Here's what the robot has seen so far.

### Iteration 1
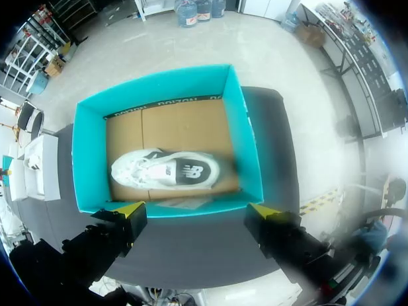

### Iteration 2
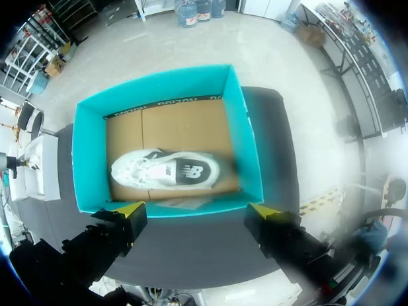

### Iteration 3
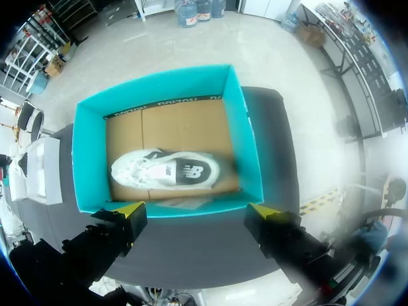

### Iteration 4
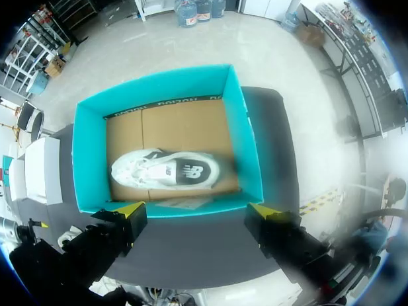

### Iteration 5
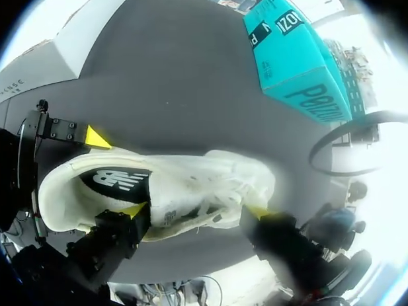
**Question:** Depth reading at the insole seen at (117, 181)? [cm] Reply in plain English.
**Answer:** It's about 12.3 centimeters away.

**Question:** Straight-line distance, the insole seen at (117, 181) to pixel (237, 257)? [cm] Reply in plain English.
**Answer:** Around 28.8 centimeters, point to point.

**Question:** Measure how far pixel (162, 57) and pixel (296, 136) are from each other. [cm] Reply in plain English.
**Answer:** Around 35.7 centimeters.

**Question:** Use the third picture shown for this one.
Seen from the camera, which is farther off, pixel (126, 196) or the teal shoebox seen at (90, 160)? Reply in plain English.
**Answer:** It's pixel (126, 196).

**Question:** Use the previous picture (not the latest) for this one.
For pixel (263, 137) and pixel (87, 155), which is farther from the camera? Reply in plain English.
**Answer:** Pixel (263, 137) is farther.

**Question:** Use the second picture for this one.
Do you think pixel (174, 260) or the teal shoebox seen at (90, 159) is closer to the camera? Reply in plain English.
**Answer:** The teal shoebox seen at (90, 159) is the nearer one.

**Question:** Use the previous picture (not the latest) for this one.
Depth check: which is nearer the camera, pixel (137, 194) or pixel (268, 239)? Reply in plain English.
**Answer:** Pixel (268, 239) is closest.

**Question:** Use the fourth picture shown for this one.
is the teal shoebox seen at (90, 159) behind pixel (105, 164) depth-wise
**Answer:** No

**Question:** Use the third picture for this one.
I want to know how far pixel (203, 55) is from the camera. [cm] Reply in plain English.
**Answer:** Estimated at 43.1 centimeters.

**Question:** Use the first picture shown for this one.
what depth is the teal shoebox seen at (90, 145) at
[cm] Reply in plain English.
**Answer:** The depth is 29.4 centimeters.

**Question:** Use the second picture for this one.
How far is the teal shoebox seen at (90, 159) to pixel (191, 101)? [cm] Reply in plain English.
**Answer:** Around 34.1 centimeters, point to point.

